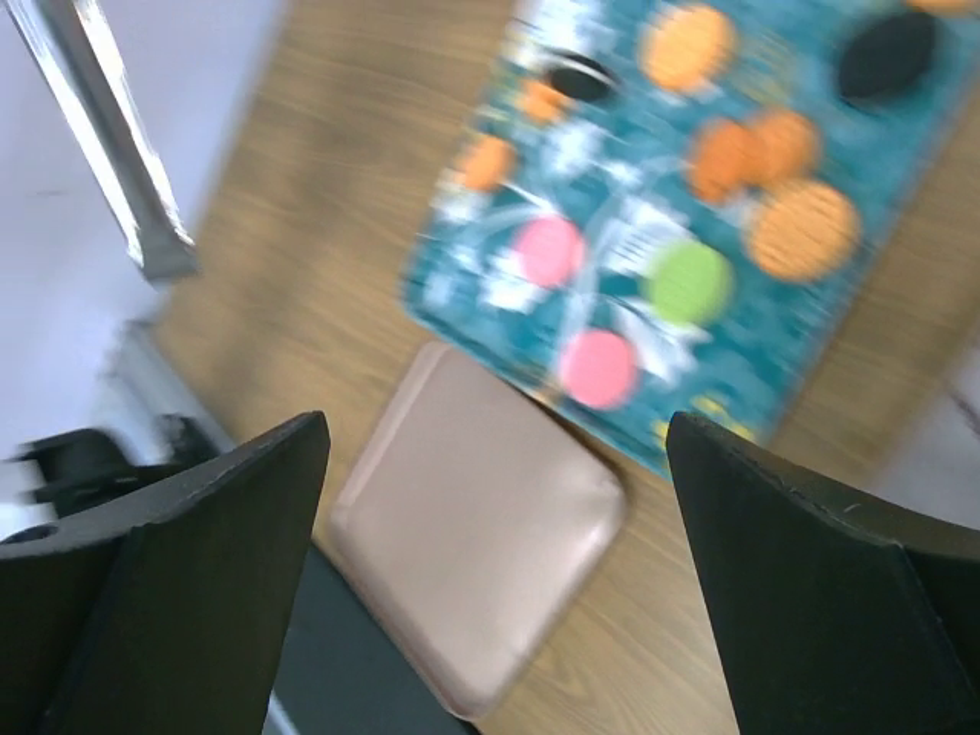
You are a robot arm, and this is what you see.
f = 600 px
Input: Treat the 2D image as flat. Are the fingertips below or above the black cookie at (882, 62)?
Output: The fingertips appear below the black cookie at (882, 62) in the 2D image.
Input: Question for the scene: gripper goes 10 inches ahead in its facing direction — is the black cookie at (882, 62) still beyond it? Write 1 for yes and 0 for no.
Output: 0
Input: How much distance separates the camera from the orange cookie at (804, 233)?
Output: 10.8 inches.
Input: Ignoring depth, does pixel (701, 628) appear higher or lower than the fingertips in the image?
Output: Pixel (701, 628) is lower in the image.
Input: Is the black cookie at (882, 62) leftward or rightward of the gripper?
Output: Going by the photo, right.
